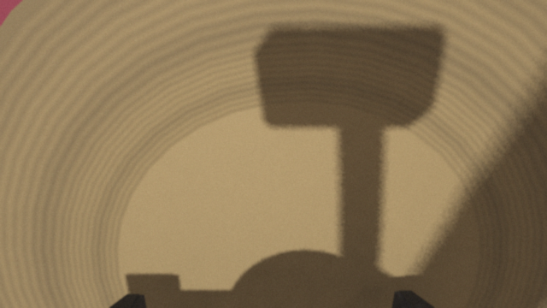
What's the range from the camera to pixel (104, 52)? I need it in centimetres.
roughly 8.2 cm
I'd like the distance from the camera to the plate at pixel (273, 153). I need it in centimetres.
roughly 10.1 cm
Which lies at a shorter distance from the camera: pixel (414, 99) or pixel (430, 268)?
pixel (414, 99)
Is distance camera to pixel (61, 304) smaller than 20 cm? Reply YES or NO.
YES
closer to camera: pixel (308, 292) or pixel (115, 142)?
pixel (115, 142)
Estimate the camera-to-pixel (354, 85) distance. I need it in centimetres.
roughly 9.1 cm
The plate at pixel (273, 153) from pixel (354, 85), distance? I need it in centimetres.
roughly 3.3 cm
